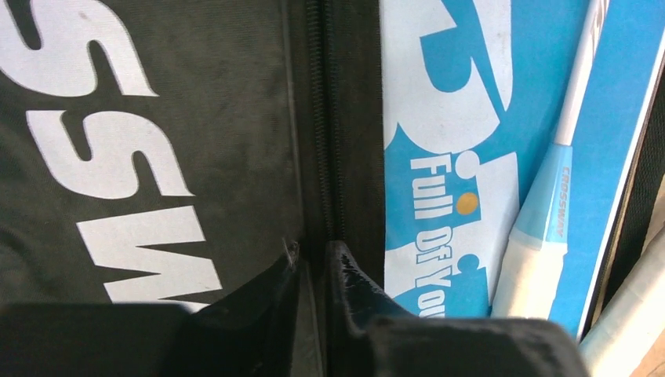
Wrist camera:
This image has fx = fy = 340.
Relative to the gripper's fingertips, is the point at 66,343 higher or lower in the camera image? lower
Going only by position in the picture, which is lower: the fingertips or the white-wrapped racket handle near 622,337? the white-wrapped racket handle near 622,337
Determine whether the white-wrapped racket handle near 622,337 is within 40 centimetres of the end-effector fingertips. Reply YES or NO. YES
